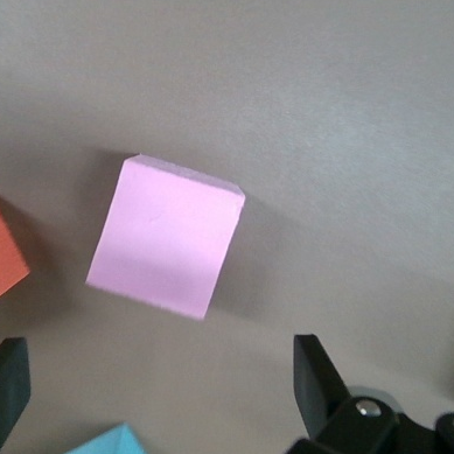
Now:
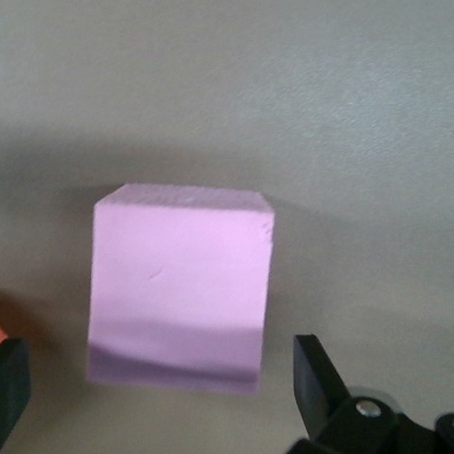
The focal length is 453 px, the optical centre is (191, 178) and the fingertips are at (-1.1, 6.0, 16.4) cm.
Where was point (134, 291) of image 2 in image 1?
[136, 228]
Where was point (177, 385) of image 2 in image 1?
[149, 302]
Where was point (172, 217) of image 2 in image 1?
[175, 182]
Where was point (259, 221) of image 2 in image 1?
[235, 199]
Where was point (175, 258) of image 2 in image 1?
[170, 211]
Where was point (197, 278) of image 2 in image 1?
[181, 229]
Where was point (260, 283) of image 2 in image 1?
[224, 244]
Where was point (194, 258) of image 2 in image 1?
[183, 215]
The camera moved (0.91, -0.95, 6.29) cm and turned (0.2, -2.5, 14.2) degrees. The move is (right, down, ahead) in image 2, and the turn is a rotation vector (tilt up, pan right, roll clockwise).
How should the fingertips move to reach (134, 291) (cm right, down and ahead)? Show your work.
In image 1: (136, 228)
Lens distortion: small
Without the rotation = (136, 228) rotated by (-0.2, 2.5, -14.2) degrees = (170, 239)
Parallax in y = 239 - 291 = -52 px
Pixels from centre = 239 - 178 = 61 px
Depth = (focal length × move down - pixels from centre × move ahead) / parallax = (453 × (-0.95) - 61 × 6.29) / (-52) = (-430.35 - 383.69) / (-52) = -814.04 / (-52) = 15.7 cm
Right of the camera = (x - centre x) × depth / focal length = (134 - 191) × 15.7 / 453 = -2.0 cm
Down from the camera = (y - centre y) × depth / focal length = (291 - 178) × 15.7 / 453 = 3.9 cm
Offset = (right, down, depth) - fingertips = (-2.0, 3.9, 15.7) - (-1.1, 6.0, 16.4) = (-0.9, -2.1, -0.7) cm
Would the fingertips close on that exact spot? no
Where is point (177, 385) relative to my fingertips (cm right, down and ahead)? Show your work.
In image 1: (149, 302)
Lens distortion: small
Without the rotation = (149, 302) rotated by (-0.2, 2.5, -14.2) degrees = (200, 308)
Parallax in y = 308 - 385 = -77 px
Pixels from centre = 308 - 178 = 130 px
Depth = (focal length × move down - pixels from centre × move ahead) / parallax = (453 × (-0.95) - 130 × 6.29) / (-77) = (-430.35 - 817.7) / (-77) = -1248.05 / (-77) = 16.2 cm
Right of the camera = (x - centre x) × depth / focal length = (177 - 191) × 16.2 / 453 = -0.5 cm
Down from the camera = (y - centre y) × depth / focal length = (385 - 178) × 16.2 / 453 = 7.4 cm
Offset = (right, down, depth) - fingertips = (-0.5, 7.4, 16.2) - (-1.1, 6.0, 16.4) = (0.6, 1.4, -0.2) cm
Would the fingertips close on that exact spot? maybe
